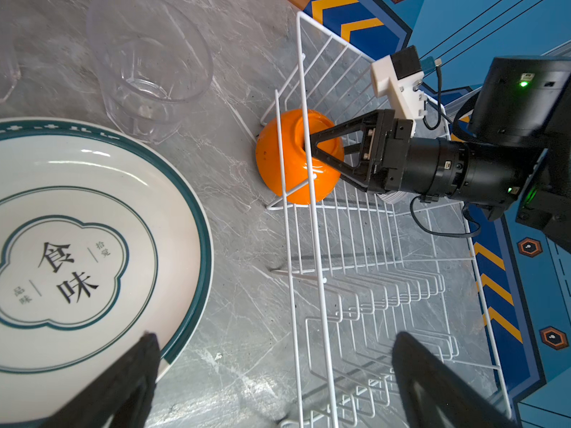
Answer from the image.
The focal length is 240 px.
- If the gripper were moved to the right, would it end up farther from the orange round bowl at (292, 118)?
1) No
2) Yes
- 1)
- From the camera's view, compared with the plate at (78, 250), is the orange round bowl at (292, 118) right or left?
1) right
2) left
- 1)
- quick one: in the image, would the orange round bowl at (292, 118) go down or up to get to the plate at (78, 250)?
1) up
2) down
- 2)
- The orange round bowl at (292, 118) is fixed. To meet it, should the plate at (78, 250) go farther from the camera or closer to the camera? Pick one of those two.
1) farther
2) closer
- 1)
